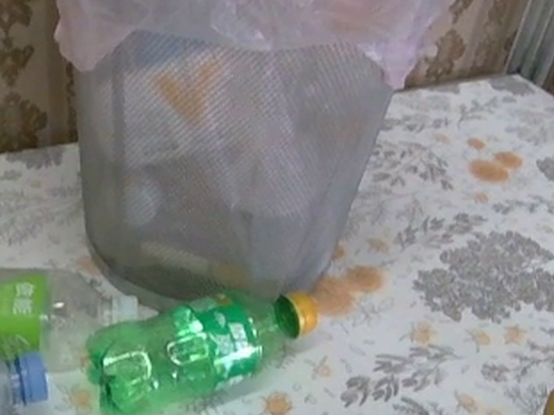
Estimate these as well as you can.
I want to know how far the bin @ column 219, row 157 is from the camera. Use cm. about 42.7 centimetres
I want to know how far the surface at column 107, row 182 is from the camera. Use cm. about 47.9 centimetres
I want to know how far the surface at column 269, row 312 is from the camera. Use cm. about 48.7 centimetres
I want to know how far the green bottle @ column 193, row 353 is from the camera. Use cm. about 43.8 centimetres
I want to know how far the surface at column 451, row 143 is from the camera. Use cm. about 80.1 centimetres
